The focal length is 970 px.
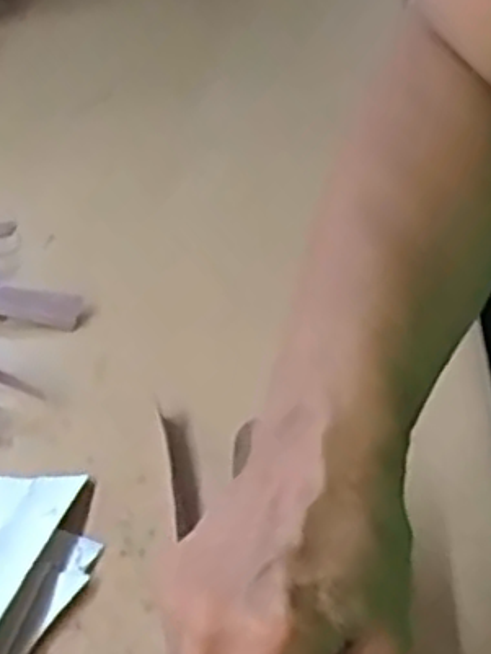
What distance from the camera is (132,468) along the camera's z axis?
1.395 feet

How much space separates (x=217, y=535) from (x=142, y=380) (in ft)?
0.665

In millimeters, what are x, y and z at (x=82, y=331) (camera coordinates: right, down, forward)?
(-86, 3, 507)

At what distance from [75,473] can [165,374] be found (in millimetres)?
78

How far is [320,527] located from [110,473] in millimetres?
181

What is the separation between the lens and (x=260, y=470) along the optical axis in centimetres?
29.1

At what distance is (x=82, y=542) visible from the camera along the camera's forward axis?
388 millimetres

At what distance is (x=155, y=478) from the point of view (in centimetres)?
42.0

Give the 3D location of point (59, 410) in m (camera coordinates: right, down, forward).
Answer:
(-0.089, 0.040, 0.459)

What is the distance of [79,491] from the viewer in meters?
0.405

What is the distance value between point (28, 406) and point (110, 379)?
43 millimetres

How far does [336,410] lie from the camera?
29.1 cm

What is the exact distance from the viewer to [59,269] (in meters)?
0.559

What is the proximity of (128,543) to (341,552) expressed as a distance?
0.153 m

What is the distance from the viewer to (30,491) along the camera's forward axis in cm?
41.0

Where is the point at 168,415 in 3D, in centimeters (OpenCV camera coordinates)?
(-3.6, 4.1, 44.7)

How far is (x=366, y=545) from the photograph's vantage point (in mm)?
261
